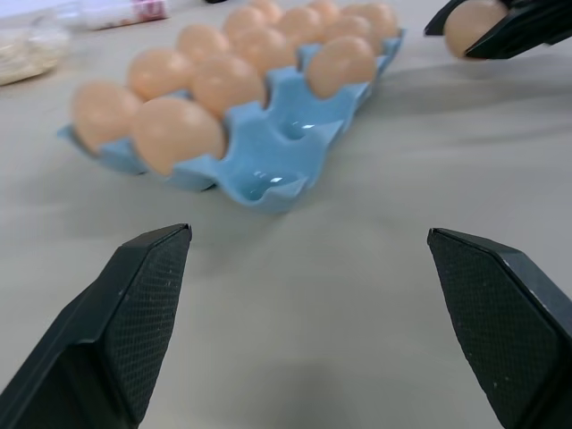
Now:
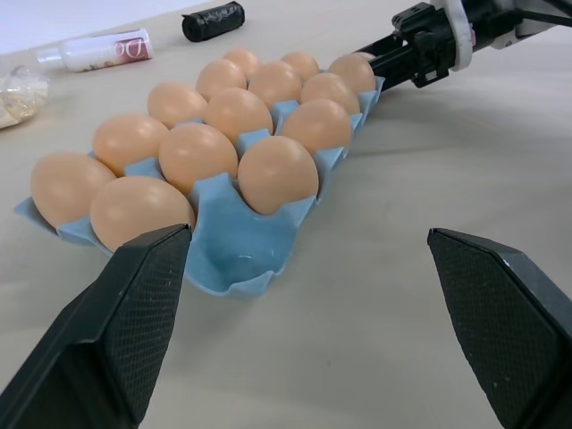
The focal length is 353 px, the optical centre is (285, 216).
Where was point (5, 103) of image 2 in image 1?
[27, 52]
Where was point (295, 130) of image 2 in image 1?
[321, 65]
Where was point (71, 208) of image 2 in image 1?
[109, 131]
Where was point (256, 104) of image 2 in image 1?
[283, 42]
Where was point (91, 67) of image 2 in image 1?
[109, 25]
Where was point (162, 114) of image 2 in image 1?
[190, 54]
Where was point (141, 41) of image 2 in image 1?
[158, 0]
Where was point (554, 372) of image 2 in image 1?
on the gripper
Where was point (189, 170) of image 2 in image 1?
[220, 98]
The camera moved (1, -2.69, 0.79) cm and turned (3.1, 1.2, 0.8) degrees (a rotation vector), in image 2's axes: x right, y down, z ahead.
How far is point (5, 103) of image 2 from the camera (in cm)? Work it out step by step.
Same point in image 1: (27, 52)
Lens distortion: small
Without the rotation = (27, 52) rotated by (-3.1, -1.2, -0.8) degrees = (20, 76)
Parallax in y = 76 − 103 = -27 px
Pixels from centre = 76 − 216 = -140 px
Depth = (focal length × move down − pixels from centre × move ahead) / parallax = (353 × (-2.69) − (-140) × 0.79) / (-27) = (-949.57 − (-110.6)) / (-27) = -838.97 / (-27) = 31.1 cm
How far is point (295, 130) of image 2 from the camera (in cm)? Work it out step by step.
Same point in image 1: (321, 65)
Lens distortion: small
Without the rotation = (321, 65) rotated by (-3.1, -1.2, -0.8) degrees = (311, 87)
Parallax in y = 87 − 130 = -43 px
Pixels from centre = 87 − 216 = -129 px
Depth = (focal length × move down − pixels from centre × move ahead) / parallax = (353 × (-2.69) − (-129) × 0.79) / (-43) = (-949.57 − (-101.91)) / (-43) = -847.66 / (-43) = 19.7 cm
